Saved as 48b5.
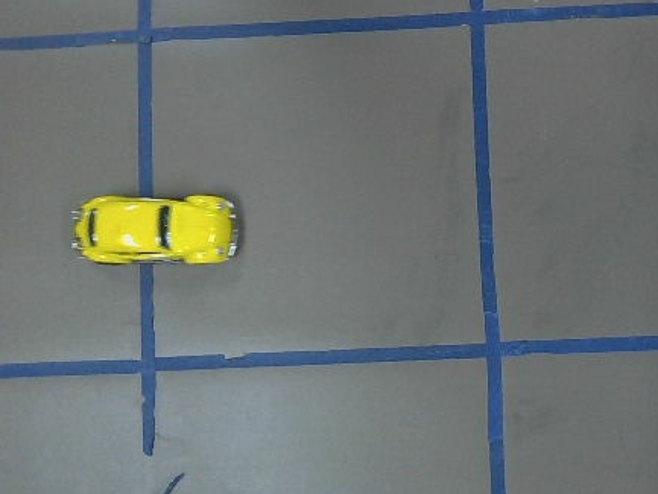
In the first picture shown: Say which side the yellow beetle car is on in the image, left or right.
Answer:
left
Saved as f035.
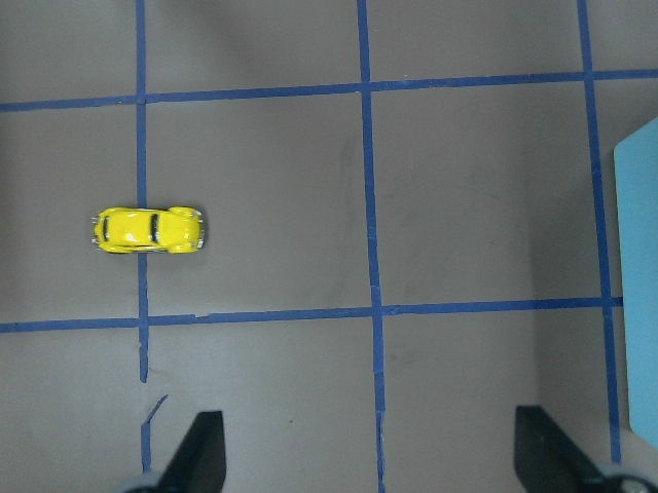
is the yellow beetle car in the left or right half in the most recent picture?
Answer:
left
